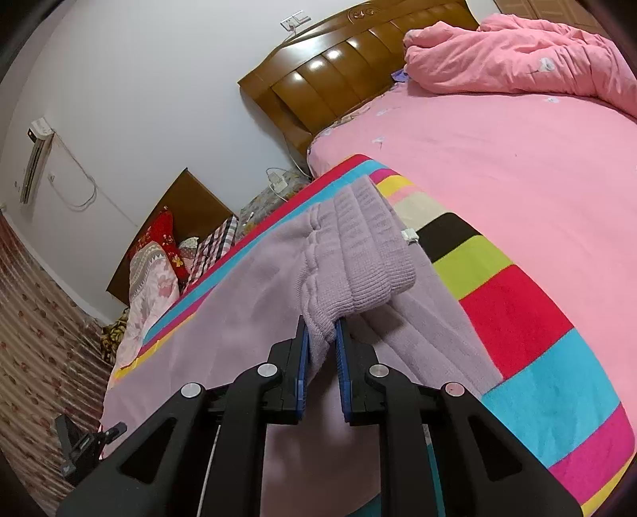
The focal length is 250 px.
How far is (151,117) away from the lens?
3.644ft

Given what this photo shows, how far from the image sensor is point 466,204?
308 mm

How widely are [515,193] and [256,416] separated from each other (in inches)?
14.97

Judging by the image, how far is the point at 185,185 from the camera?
1407 mm

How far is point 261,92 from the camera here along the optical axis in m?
1.112

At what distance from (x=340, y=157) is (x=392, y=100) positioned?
0.475 m

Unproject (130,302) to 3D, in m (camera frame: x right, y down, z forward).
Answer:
(-1.401, 0.289, 1.407)

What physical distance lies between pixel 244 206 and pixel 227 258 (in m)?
1.199

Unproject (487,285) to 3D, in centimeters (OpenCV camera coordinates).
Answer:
(11.2, 1.5, 13.8)

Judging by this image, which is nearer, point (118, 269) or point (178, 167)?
point (178, 167)

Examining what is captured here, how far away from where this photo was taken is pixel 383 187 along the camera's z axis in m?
0.307

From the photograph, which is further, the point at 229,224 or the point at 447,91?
the point at 229,224

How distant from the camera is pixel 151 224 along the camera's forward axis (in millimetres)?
1471

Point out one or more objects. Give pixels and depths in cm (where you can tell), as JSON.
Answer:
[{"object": "pink bed sheet", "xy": [498, 159], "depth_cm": 31.3}, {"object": "wooden headboard", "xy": [339, 80], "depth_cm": 108.1}, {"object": "bunched pink quilt", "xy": [518, 56]}, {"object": "pants", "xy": [247, 302]}, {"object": "striped blanket", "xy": [518, 314], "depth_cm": 11.1}]

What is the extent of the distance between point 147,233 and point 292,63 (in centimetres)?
143.5

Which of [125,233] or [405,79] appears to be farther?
[125,233]

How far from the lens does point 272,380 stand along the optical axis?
7.2cm

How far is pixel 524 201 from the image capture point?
9.38 inches
